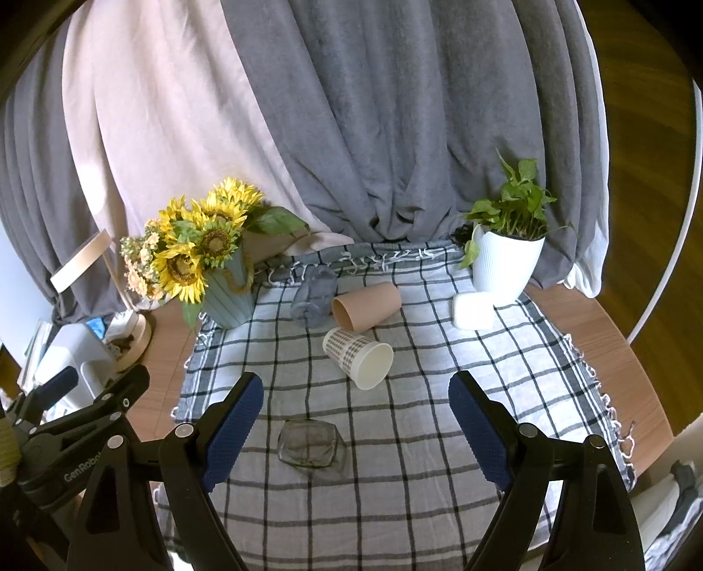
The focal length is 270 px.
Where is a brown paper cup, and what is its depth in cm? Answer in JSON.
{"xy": [360, 310], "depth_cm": 43.7}
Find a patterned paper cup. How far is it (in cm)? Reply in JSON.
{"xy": [364, 359], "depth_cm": 35.5}
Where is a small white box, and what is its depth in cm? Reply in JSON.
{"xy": [474, 312], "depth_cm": 41.6}
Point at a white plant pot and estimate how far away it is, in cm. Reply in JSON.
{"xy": [504, 266], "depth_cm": 42.2}
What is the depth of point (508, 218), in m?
0.42
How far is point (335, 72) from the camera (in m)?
0.34
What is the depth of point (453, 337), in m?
0.44
